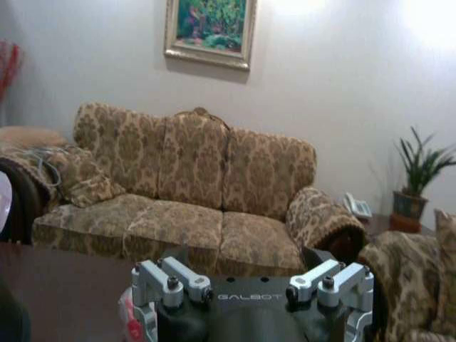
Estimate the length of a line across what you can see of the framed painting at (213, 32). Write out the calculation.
True size ≈ 79.8 cm
Endpoints: (165, 30), (252, 35)
Size in pixels = √((252 - 165)² + (35 - 30)²) = 87 px
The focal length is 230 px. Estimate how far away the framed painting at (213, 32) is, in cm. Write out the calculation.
Depth = focal length × true size / size in pixels = 230 × 79.8 / 87 = 211.0 cm
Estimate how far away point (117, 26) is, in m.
2.12
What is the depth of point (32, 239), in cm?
133.5
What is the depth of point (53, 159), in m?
1.51
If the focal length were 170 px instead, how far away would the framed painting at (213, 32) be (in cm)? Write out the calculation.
Depth = focal length × true size / size in pixels = 170 × 79.8 / 87 = 155.9 cm
